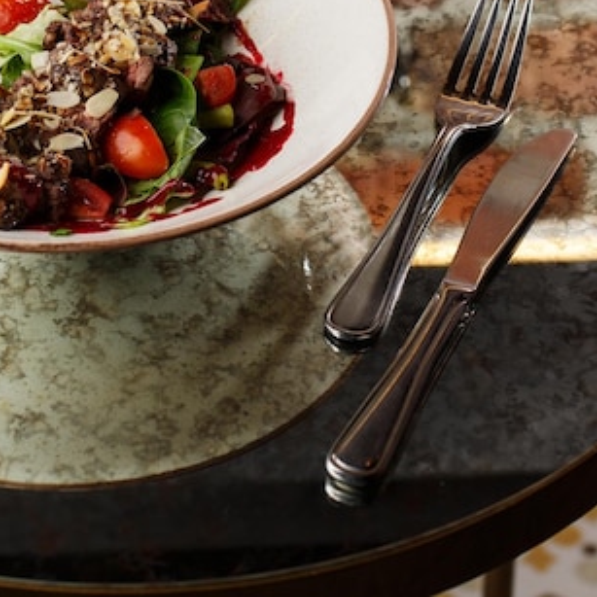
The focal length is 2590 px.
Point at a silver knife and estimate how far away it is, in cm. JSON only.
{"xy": [442, 317], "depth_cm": 97.5}
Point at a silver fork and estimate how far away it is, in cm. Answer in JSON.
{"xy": [442, 162], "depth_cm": 104.9}
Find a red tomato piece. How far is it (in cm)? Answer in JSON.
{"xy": [8, 10], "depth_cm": 104.3}
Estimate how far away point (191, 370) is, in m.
0.968
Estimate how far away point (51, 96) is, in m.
0.982
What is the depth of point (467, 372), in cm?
96.6
